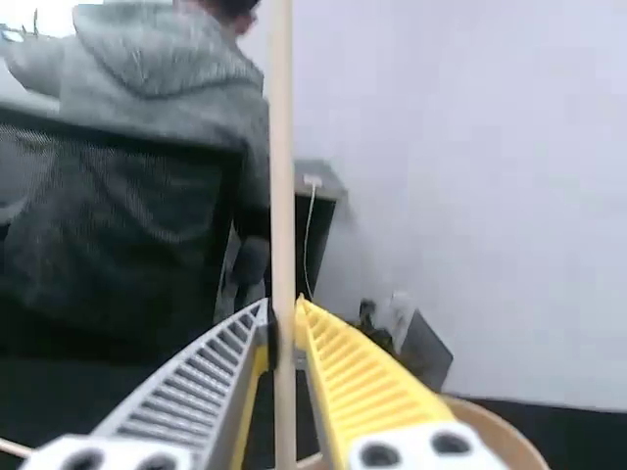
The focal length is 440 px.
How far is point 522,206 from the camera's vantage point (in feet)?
3.52

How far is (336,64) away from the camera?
5.389 feet

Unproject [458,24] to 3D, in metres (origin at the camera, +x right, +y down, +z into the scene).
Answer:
(0.485, -0.640, 1.399)

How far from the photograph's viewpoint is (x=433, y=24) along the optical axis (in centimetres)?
151.6

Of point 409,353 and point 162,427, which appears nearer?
point 162,427

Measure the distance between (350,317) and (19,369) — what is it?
1490 millimetres

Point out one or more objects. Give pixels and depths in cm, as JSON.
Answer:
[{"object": "chopstick", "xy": [280, 148], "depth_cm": 13.1}]

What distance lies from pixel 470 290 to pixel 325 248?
0.65 metres

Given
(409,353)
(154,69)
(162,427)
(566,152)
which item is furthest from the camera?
(409,353)

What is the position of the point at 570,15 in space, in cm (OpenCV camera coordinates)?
(60.5, -48.4, 100.3)

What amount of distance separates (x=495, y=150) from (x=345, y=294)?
33.87 inches

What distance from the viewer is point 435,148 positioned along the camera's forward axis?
57.12 inches

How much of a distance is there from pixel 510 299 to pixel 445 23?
928mm

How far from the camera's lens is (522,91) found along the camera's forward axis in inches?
43.98

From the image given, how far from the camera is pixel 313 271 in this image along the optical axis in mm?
1752

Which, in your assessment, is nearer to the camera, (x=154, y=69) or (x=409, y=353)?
(x=154, y=69)

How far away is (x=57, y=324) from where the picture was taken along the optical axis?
766 mm

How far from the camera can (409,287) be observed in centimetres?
152.2
